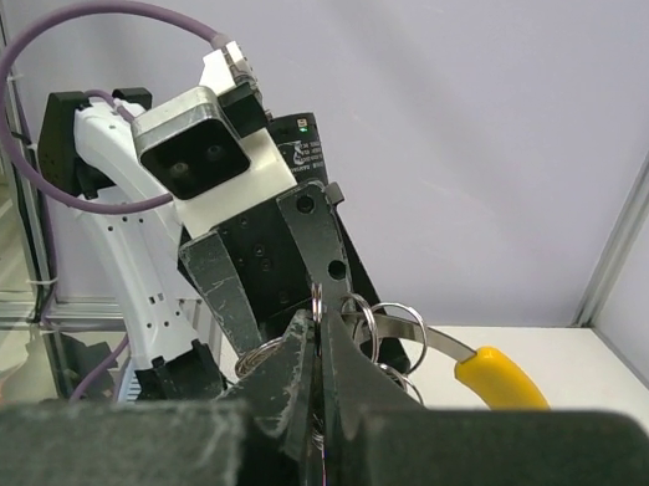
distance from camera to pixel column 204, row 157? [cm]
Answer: It's 21.7 cm away.
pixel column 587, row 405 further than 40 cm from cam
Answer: yes
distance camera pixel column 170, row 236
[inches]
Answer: Roughly 15.1 in.
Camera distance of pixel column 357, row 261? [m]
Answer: Pixel column 357, row 261 sits about 0.225 m away.
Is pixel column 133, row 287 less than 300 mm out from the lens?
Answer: no
